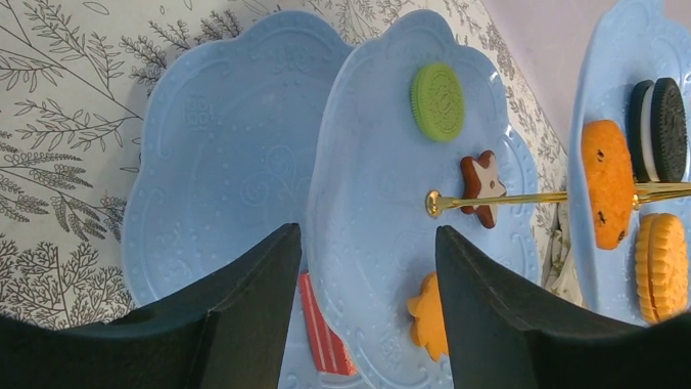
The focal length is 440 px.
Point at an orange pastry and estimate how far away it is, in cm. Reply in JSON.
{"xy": [425, 305], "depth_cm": 21.5}
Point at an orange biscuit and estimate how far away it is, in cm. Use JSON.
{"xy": [606, 157], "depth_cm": 14.3}
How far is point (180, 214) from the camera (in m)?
0.23
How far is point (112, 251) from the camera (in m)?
0.22
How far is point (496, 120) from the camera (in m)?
0.29
